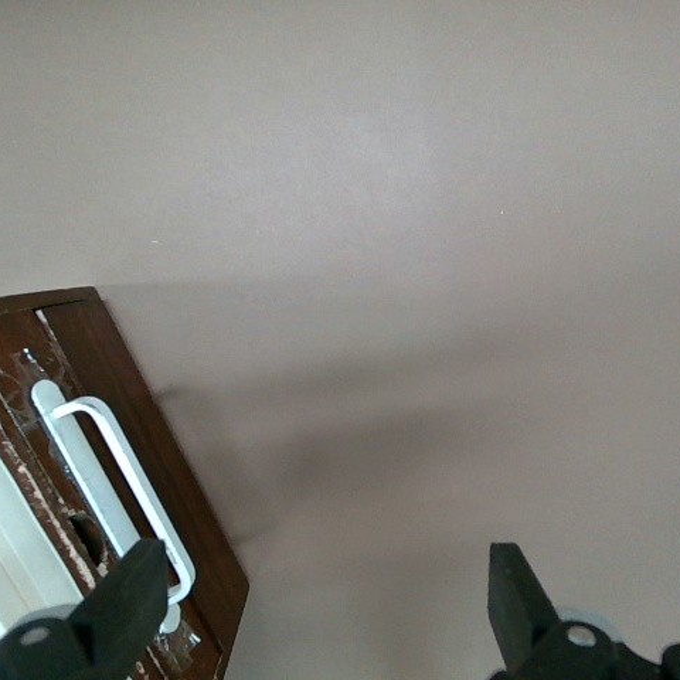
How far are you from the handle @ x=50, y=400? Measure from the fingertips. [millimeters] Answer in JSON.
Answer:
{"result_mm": 304}
